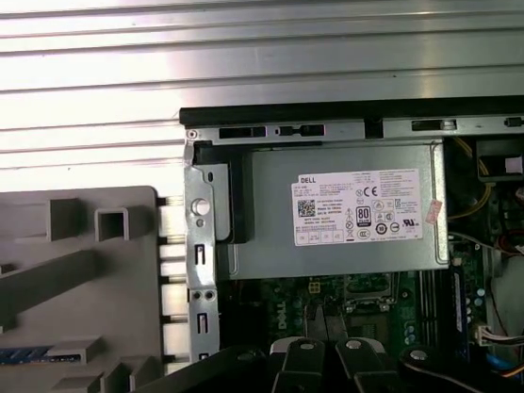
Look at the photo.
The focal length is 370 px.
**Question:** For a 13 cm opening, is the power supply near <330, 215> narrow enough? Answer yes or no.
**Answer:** yes

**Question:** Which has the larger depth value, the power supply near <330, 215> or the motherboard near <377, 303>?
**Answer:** The motherboard is farther.

